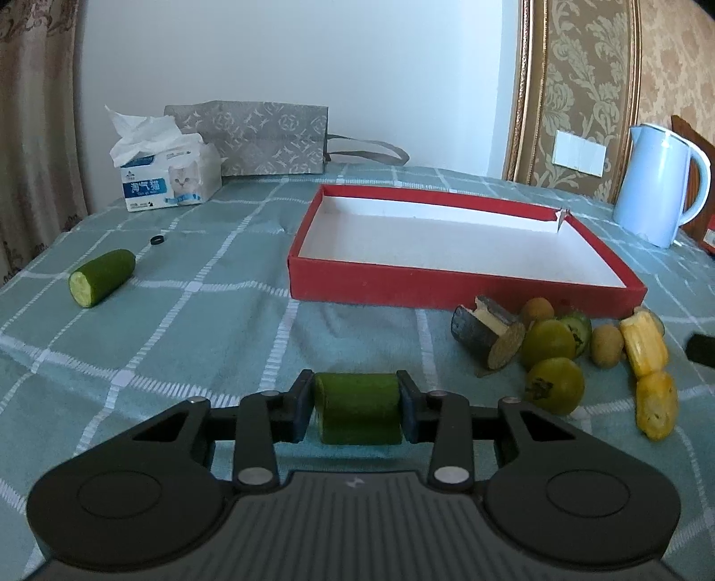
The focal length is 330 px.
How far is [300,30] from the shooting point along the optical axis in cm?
61.9

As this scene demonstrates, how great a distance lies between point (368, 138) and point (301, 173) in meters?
0.348

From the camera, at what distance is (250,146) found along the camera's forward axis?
19.57 inches

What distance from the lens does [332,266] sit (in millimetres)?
221

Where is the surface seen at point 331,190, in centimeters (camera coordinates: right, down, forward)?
(-2.7, -12.6, 37.8)

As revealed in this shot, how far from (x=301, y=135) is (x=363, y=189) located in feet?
0.696

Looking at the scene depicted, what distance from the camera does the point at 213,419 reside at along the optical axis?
3.50 inches

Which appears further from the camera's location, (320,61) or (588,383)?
(320,61)

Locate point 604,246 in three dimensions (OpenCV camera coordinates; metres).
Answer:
(0.279, -0.058, 0.295)

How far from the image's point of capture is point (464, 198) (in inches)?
15.04

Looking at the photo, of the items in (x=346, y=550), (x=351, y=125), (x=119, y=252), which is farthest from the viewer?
(x=351, y=125)

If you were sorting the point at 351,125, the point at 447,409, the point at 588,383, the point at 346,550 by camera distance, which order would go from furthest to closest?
the point at 351,125, the point at 588,383, the point at 447,409, the point at 346,550

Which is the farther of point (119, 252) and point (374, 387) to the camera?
point (119, 252)

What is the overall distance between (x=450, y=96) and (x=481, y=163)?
0.198 metres

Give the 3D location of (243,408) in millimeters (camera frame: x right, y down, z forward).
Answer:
(-32, 32, 89)

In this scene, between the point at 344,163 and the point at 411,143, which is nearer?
the point at 344,163

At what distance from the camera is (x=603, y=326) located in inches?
7.43

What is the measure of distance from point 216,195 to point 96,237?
0.628ft

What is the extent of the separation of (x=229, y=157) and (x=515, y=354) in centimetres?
50.6

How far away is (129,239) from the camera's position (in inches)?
12.67

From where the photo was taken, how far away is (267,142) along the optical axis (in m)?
0.501

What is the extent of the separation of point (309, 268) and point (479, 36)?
2.686 feet

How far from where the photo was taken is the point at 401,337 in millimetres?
215
